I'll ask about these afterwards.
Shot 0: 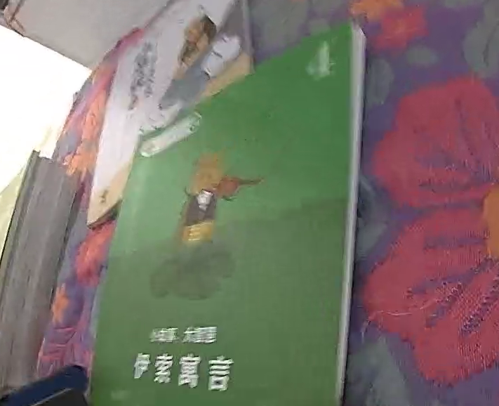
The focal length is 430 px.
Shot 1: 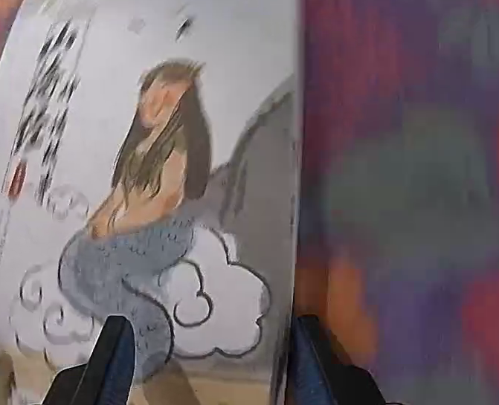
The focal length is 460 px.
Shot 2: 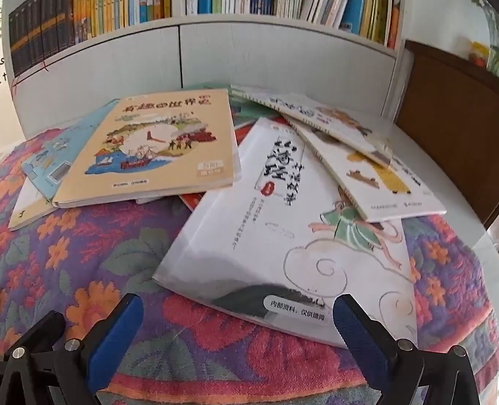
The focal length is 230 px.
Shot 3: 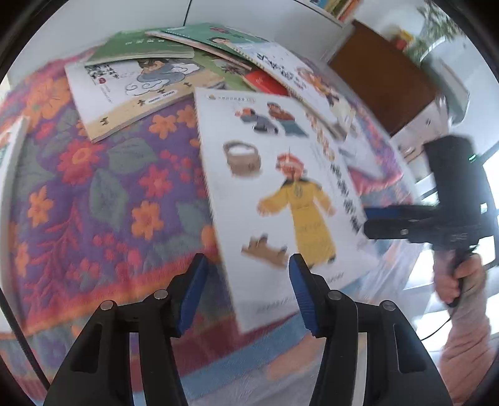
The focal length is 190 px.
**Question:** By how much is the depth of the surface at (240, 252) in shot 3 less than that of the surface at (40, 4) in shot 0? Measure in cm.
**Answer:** 42.5

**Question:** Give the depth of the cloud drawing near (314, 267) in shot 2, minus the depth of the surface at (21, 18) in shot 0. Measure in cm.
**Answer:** -42.7

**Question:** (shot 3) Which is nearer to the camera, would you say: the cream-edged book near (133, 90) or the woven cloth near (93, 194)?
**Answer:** woven cloth

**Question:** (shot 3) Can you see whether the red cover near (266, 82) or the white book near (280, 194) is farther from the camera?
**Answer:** red cover

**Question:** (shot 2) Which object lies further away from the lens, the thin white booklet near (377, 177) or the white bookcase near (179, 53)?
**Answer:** white bookcase

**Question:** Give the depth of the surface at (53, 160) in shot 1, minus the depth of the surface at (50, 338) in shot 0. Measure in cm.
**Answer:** -11.7

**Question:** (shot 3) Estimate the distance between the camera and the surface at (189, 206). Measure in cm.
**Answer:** 13.0

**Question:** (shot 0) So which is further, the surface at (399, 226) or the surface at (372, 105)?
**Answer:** surface at (372, 105)

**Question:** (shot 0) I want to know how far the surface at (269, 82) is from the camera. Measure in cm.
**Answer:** 20.7

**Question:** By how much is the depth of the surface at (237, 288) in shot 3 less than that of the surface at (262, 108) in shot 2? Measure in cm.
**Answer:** 19.7

